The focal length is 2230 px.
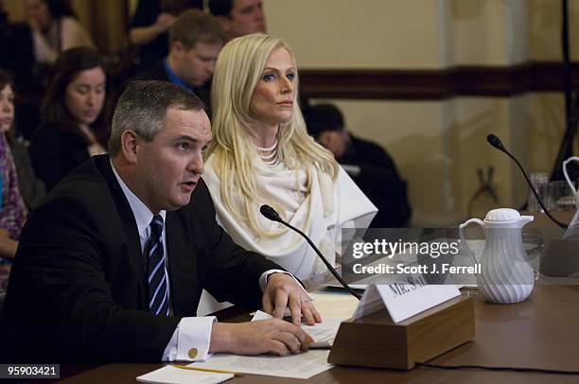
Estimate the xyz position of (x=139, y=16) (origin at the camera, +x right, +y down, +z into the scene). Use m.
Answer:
(-0.83, -0.97, 12.35)

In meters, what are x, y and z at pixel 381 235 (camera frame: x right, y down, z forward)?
(0.21, 0.10, 4.97)

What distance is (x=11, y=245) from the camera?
7984 millimetres

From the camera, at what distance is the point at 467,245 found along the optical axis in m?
5.17

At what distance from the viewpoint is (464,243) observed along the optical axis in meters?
5.07

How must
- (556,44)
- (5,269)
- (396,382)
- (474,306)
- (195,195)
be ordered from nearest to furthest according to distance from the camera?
(396,382) → (474,306) → (195,195) → (5,269) → (556,44)

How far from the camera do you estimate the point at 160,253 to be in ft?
17.6

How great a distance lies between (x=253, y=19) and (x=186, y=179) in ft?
20.9

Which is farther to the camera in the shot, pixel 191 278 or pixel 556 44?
pixel 556 44

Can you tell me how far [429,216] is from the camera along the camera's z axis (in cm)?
1378

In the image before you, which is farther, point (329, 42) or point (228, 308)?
point (329, 42)

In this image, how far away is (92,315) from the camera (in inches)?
180

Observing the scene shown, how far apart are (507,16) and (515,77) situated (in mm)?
406

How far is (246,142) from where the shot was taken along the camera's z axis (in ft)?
23.9

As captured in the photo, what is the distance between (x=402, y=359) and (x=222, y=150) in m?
3.23

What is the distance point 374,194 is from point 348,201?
4570 millimetres

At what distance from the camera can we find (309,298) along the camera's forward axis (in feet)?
16.7

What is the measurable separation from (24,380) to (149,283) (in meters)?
0.80

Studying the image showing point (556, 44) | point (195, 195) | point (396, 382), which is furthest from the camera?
point (556, 44)

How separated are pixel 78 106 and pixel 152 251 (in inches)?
177

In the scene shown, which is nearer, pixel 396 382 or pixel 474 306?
pixel 396 382

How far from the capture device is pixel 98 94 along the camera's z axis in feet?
32.1

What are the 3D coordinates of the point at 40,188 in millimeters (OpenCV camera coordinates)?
(-1024, -14, 9164)
